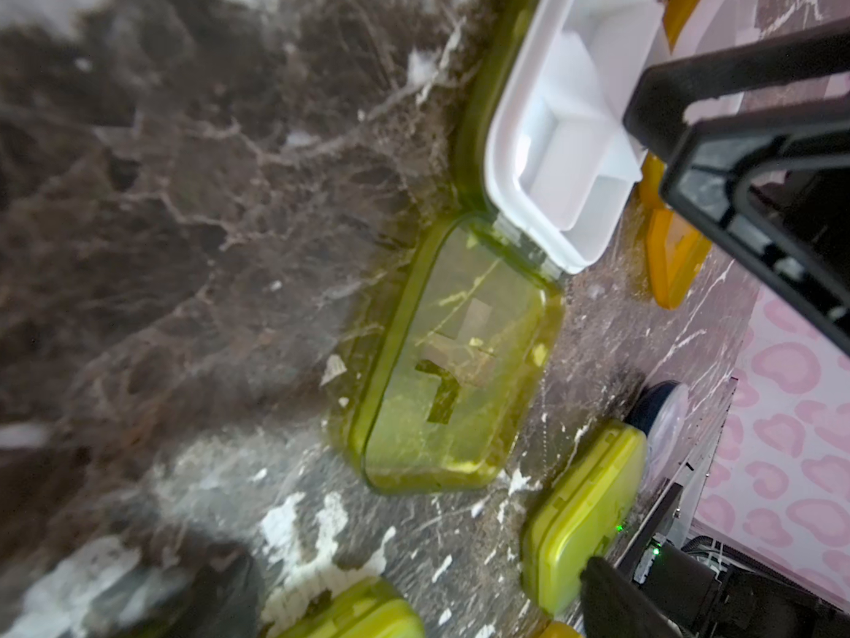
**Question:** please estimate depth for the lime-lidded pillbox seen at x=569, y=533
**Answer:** The camera is separated from the lime-lidded pillbox seen at x=569, y=533 by 0.197 m.

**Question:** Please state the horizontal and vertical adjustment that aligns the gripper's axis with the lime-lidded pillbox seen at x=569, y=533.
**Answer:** To line the gripper up with the lime-lidded pillbox seen at x=569, y=533 in its own frame, it should move 0.072 m right and 0.076 m down.

